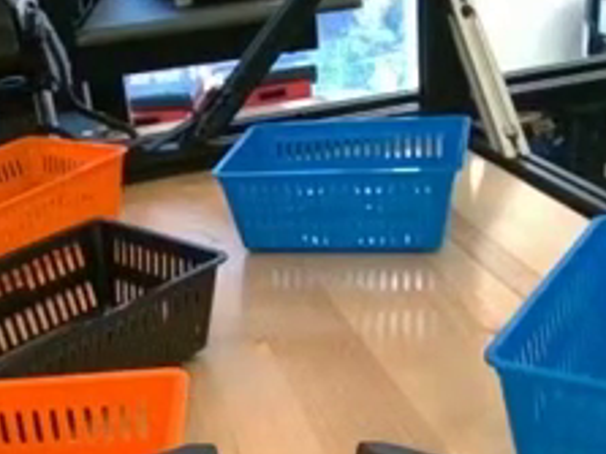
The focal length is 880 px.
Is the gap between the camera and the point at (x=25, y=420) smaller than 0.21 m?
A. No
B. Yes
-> A
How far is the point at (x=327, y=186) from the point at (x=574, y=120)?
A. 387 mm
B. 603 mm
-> A
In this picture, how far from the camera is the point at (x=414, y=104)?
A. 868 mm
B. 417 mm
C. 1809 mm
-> A
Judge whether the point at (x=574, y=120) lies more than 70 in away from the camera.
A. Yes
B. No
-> B
